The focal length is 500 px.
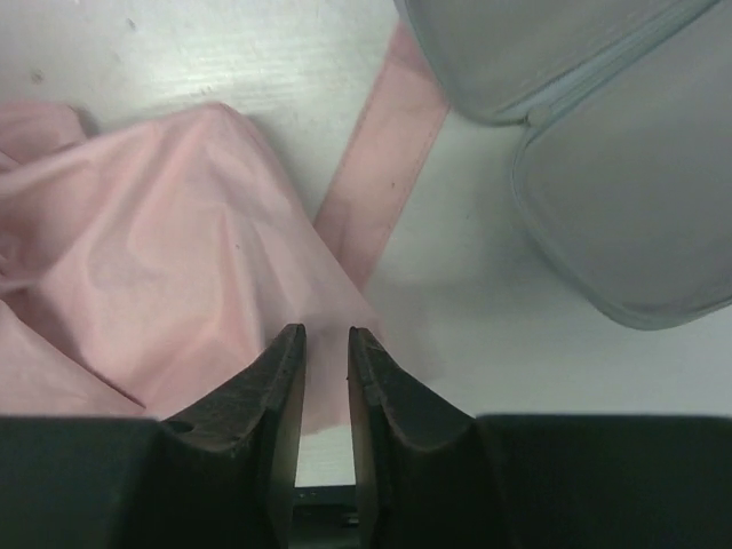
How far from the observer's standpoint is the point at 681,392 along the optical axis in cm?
21.8

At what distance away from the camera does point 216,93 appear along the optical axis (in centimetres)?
18.6

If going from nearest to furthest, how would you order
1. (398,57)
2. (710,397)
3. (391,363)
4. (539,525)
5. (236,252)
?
(539,525) → (391,363) → (236,252) → (398,57) → (710,397)

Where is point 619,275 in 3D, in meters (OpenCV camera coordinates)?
(0.101, 0.000, 0.204)

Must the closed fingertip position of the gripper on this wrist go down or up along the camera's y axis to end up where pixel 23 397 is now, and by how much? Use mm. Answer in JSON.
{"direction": "down", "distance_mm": 25}

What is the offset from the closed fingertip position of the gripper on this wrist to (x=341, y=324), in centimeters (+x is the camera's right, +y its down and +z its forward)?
(0.4, -0.1, 1.9)

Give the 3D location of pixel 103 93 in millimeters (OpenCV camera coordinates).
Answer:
(-102, -71, 186)

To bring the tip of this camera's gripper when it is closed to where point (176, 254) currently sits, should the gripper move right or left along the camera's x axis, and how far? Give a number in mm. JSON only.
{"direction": "left", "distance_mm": 52}

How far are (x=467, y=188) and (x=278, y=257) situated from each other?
80 mm

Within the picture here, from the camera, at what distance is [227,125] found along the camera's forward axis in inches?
6.37

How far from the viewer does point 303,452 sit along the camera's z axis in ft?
0.75

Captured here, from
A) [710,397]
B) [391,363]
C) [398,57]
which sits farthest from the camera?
[710,397]

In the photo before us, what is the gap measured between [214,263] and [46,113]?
0.316 feet

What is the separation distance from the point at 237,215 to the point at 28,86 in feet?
0.36

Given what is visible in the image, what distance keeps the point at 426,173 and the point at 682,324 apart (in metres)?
0.11

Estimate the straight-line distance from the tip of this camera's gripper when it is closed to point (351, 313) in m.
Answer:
0.02

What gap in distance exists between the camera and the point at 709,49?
0.596 ft

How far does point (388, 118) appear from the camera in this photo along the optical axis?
188mm

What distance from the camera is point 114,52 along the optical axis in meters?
0.18

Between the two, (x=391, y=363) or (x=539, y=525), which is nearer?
(x=539, y=525)

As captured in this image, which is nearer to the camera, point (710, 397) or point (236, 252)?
point (236, 252)

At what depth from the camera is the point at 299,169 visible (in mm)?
194

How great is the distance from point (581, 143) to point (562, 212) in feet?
0.09

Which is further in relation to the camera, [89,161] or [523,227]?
[523,227]

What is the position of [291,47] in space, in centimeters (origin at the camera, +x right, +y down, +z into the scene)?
(-2.8, -8.4, 18.2)

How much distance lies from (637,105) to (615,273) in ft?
0.21

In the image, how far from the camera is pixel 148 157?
16.4 cm
